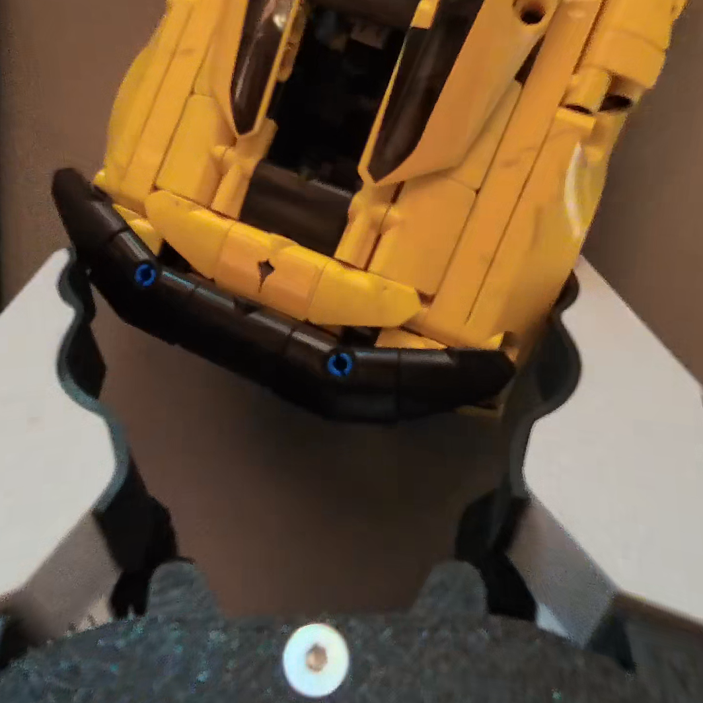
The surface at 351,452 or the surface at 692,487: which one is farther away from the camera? The surface at 351,452
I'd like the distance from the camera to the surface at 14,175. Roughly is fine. 0.18 m
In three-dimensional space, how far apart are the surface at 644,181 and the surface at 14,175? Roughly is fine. 0.21 m
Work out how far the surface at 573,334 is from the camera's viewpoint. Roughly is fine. 0.10 m
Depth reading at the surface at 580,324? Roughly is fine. 0.10 m
